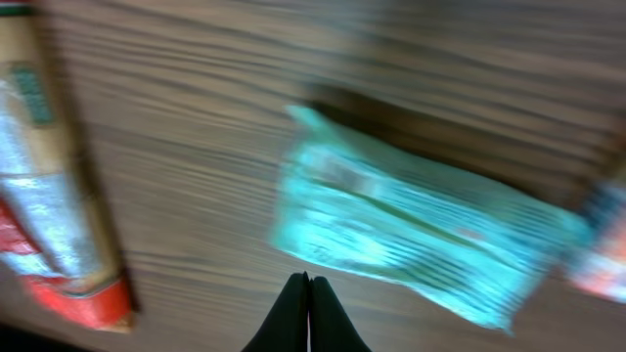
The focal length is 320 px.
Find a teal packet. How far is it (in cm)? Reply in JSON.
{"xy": [396, 219], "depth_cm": 14.9}
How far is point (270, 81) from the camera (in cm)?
14.4
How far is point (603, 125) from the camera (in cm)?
12.3
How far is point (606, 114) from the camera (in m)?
0.121
